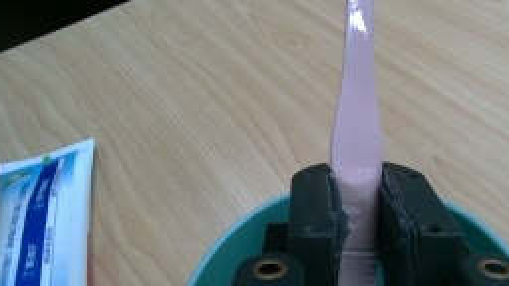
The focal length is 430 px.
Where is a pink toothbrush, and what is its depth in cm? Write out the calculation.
Position in the image: (354, 124)
Edges: (332, 174), (380, 175)
Apparent size = √((380 − 332)² + (175 − 174)²) = 48 px
Actual size ≈ 1.0 cm
Distance from the camera = focal length × actual size ÷ apparent size = 430 × 1.0 ÷ 48 = 9.0 cm
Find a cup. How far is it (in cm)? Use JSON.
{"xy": [215, 273], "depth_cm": 10.5}
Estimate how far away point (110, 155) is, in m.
0.278
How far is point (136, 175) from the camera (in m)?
0.264
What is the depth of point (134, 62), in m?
0.342
